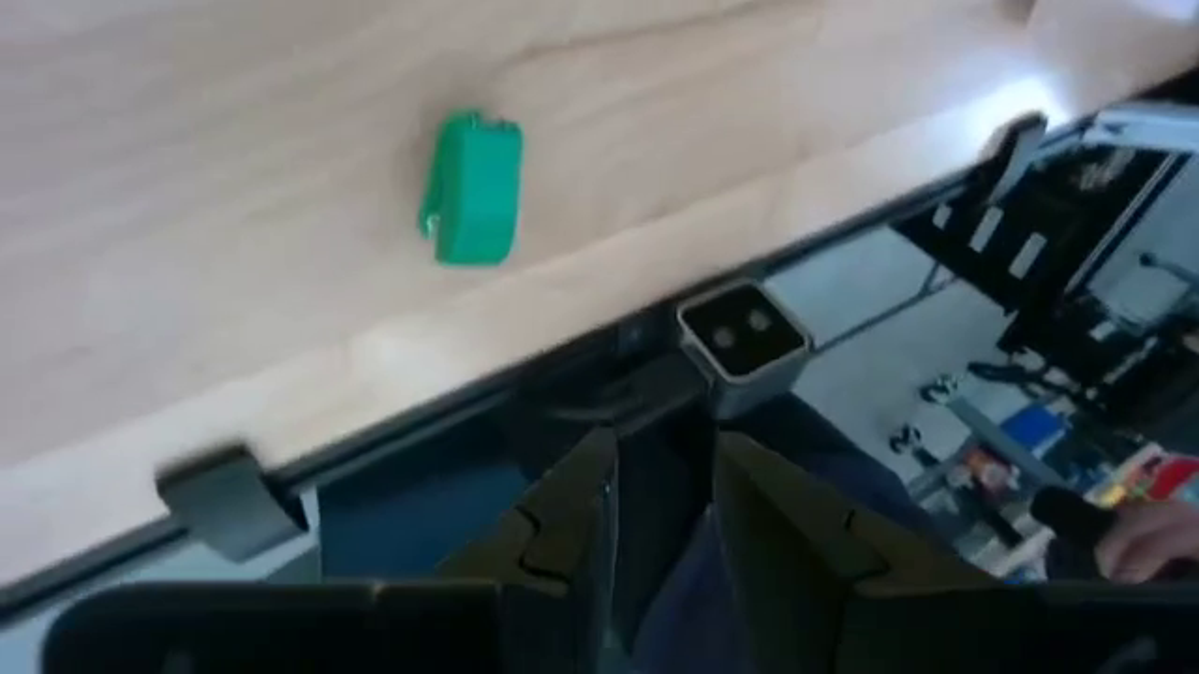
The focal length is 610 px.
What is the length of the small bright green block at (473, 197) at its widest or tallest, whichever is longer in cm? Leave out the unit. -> 3.8
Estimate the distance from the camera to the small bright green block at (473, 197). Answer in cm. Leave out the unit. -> 15.3
